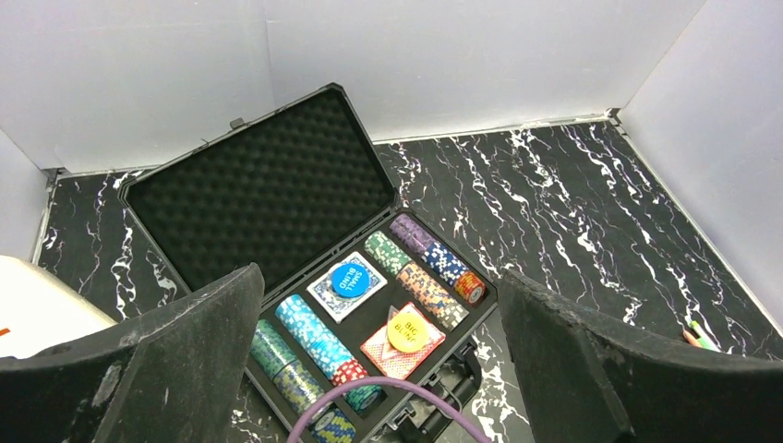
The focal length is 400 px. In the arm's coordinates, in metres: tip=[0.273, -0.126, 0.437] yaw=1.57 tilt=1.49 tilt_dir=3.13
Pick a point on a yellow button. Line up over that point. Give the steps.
Yellow button: pixel (405, 327)
Spot straight below the gripper: (342, 425)
Error right in the image ≈ 0.072 m
Error up in the image ≈ 0.112 m
Image right, in the arm's axes = (cos(yaw), sin(yaw)) = (cos(1.57), sin(1.57)) = (0.001, 1.000)
Image up, in the arm's axes = (-sin(yaw), cos(yaw)) = (-1.000, 0.001)
Move = error right × image right + error up × image up = 0.072 × (0.001, 1.000) + 0.112 × (-1.000, 0.001) = (-0.112, 0.072) m
Goal = tip + move = (0.273, -0.126) + (-0.112, 0.072) = (0.161, -0.054) m
Distance to move = √((-0.112)² + 0.072²) = 0.133 m
Lined up to begin with (within 0.02 m)? 0.133 ≥ 0.02, so no
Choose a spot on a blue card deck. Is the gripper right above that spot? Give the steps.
Blue card deck: pixel (325, 297)
Spot straight below the gripper: (342, 425)
Error right in the image ≈ -0.032 m
Error up in the image ≈ 0.154 m
Image right, in the arm's axes = (cos(yaw), sin(yaw)) = (cos(1.57), sin(1.57)) = (0.001, 1.000)
Image up, in the arm's axes = (-sin(yaw), cos(yaw)) = (-1.000, 0.001)
Move = error right × image right + error up × image up = -0.032 × (0.001, 1.000) + 0.154 × (-1.000, 0.001) = (-0.154, -0.032) m
Goal = tip + move = (0.273, -0.126) + (-0.154, -0.032) = (0.119, -0.158) m
Distance to move = √((-0.154)² + (-0.032)²) = 0.157 m
Lined up (within 0.02 m)? 0.157 ≥ 0.02, so no
